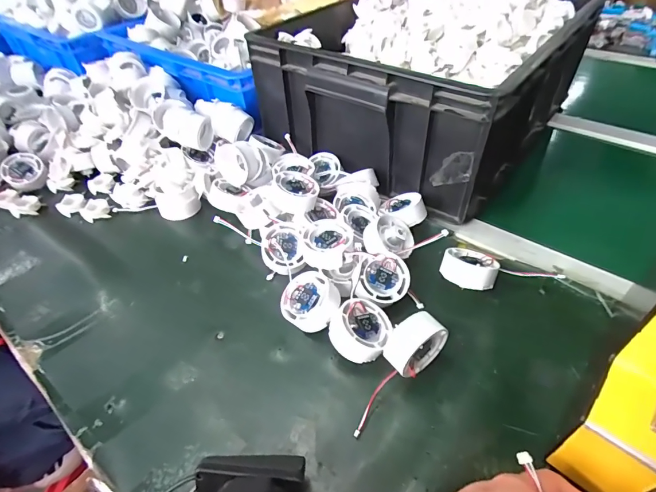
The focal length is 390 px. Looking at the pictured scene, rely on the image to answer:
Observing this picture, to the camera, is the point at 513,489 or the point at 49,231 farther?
the point at 49,231

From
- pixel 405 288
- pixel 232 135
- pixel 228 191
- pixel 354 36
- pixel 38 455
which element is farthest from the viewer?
pixel 38 455

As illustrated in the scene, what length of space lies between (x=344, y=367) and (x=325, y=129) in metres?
0.334

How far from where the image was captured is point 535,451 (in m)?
0.291

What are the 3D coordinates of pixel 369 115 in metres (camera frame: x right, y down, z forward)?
(0.050, -0.158, 0.472)

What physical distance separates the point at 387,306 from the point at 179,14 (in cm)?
74.5

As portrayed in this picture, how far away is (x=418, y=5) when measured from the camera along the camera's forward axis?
599mm

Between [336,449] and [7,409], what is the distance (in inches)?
23.74

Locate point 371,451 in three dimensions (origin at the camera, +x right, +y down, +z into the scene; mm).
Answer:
(34, 160, 302)

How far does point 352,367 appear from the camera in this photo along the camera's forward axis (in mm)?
356

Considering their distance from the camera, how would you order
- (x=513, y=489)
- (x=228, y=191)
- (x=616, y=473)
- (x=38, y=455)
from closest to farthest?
1. (x=513, y=489)
2. (x=616, y=473)
3. (x=228, y=191)
4. (x=38, y=455)

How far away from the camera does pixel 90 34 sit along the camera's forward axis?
2.535 feet

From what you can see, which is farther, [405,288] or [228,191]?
[228,191]

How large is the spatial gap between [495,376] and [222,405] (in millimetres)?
237

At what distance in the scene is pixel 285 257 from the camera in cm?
42.7

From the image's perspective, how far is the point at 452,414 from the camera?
31.6 centimetres

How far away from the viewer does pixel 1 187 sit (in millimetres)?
594

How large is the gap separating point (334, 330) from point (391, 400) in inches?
3.03

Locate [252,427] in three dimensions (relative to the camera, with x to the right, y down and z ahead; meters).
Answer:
(-0.063, 0.151, 0.323)

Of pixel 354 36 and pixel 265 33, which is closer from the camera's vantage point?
pixel 265 33

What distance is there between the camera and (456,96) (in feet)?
1.263

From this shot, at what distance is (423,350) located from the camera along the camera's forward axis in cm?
33.6

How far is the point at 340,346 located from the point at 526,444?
0.160 meters
